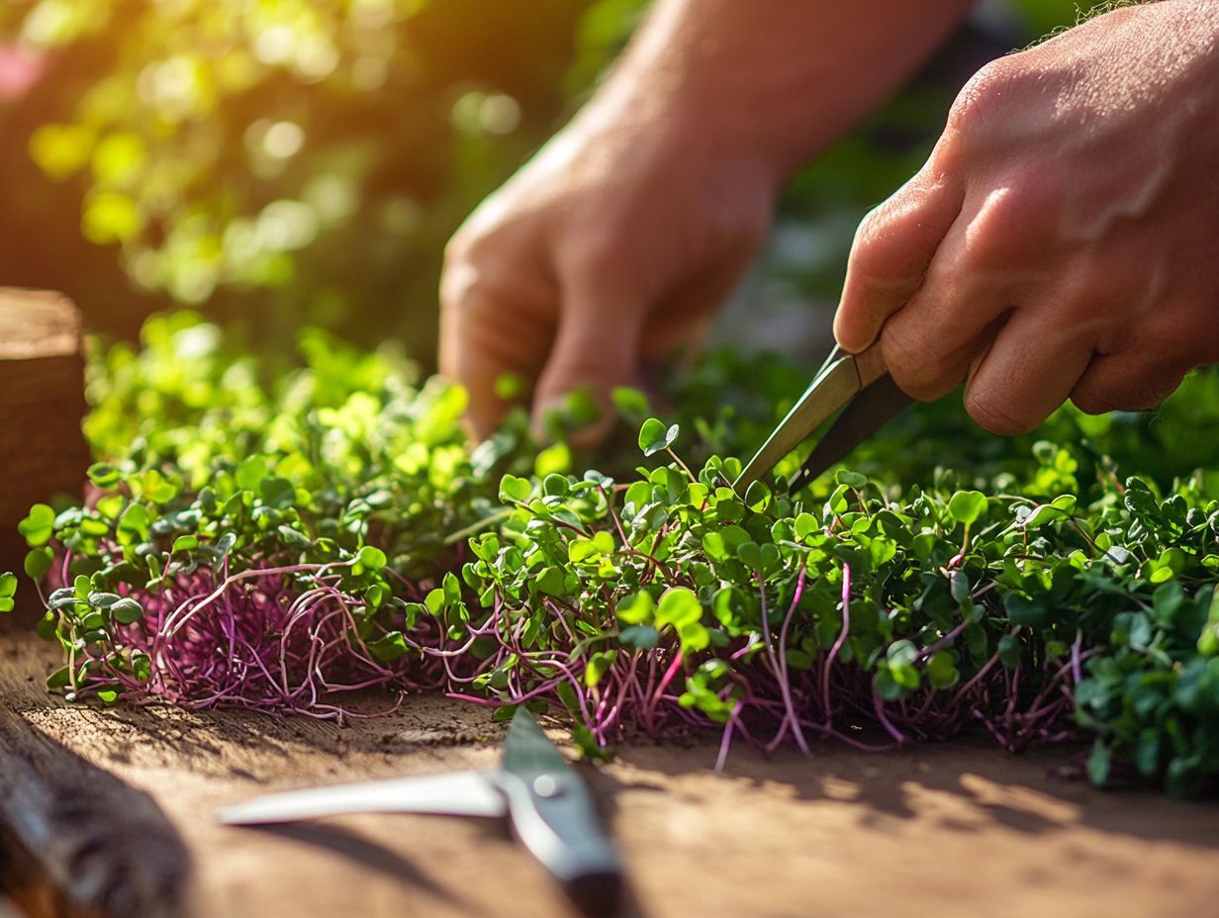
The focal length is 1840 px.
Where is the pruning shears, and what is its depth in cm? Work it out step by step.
Position in the image: (494, 791)
Edges: (224, 809), (604, 828)
Apparent size = sqrt((604 - 224)**2 + (828 - 809)**2) = 380 px
Physical size ~ 9.0 cm
Distance = focal length * physical size / apparent size = 1840 * 9.0 / 380 = 43.6 cm
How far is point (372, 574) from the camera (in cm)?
52.6
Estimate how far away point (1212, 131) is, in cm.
47.3
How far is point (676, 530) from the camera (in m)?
0.501
